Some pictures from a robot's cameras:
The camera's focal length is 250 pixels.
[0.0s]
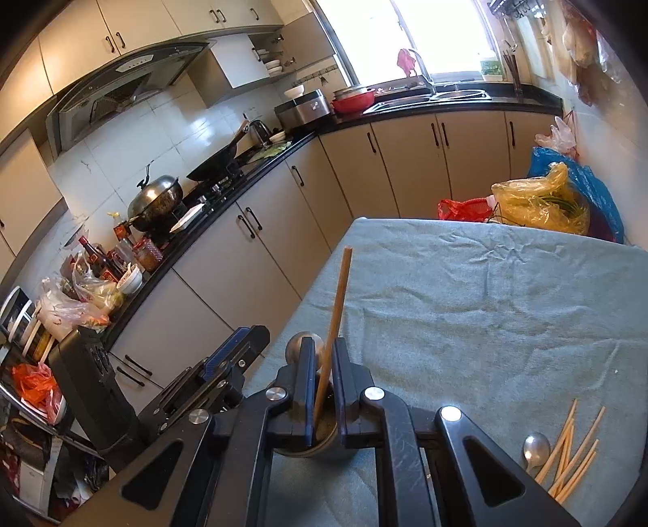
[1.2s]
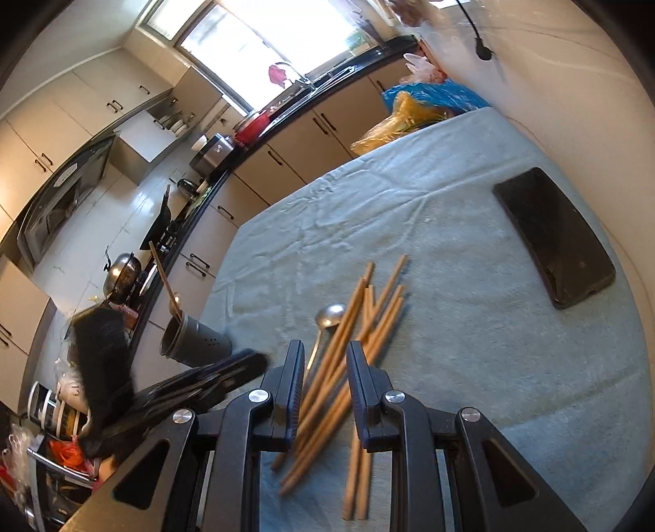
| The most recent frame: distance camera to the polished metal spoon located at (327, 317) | 11.4 in |
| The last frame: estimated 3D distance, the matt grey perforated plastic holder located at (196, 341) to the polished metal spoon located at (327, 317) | 8.0 in |
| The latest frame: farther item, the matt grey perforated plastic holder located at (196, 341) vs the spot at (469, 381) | The matt grey perforated plastic holder located at (196, 341) |
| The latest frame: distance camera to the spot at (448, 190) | 10.8 in |
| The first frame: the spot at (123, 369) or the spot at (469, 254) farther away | The spot at (123, 369) |
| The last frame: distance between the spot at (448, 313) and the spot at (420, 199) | 6.6 in |
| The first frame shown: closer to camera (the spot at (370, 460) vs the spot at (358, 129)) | The spot at (370, 460) |
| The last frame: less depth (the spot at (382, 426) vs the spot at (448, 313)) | The spot at (382, 426) |
